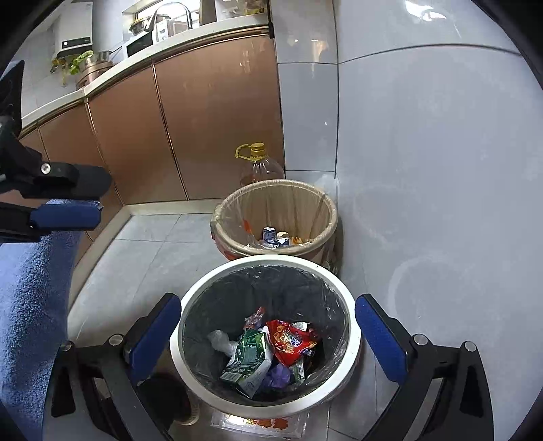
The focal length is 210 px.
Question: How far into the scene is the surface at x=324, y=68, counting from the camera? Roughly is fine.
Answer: 0.35 m

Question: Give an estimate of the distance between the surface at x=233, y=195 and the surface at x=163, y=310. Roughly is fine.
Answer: 0.47 m

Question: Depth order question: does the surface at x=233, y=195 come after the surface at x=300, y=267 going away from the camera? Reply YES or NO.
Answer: YES

